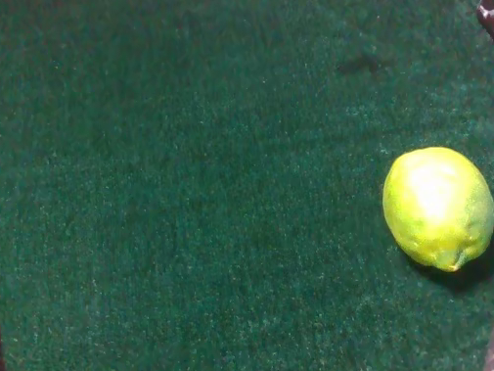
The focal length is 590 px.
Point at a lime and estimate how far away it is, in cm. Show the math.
Location: (438, 202)
Endpoints: (410, 152), (466, 263)
Size in the image = sqrt((466 - 410)**2 + (263 - 152)**2) = 124 px
Physical size ~ 7.7 cm
Depth = focal length * physical size / size in the image = 590 * 7.7 / 124 = 36.6 cm
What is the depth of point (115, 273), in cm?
39.4
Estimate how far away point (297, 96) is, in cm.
47.6
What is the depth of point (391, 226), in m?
0.380
